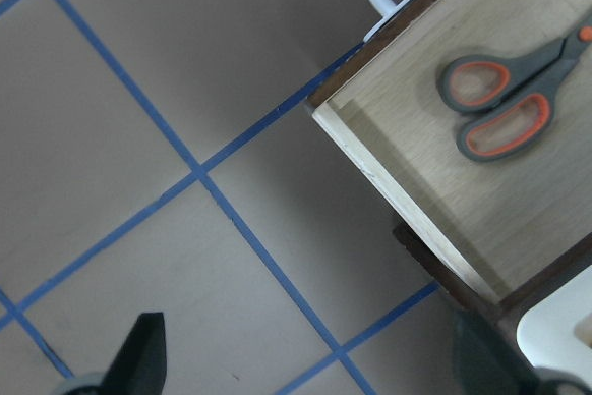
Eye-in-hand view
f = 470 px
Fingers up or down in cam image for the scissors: up
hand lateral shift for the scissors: right 16 centimeters
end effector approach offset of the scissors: 18 centimeters
